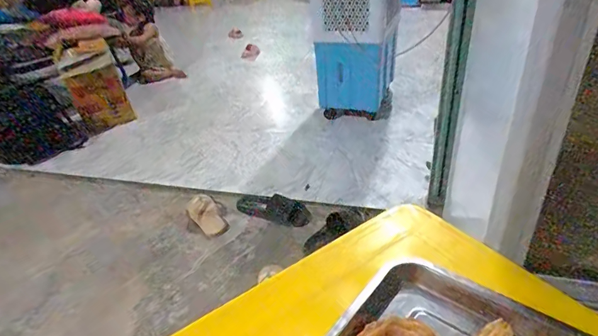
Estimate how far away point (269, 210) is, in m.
1.37
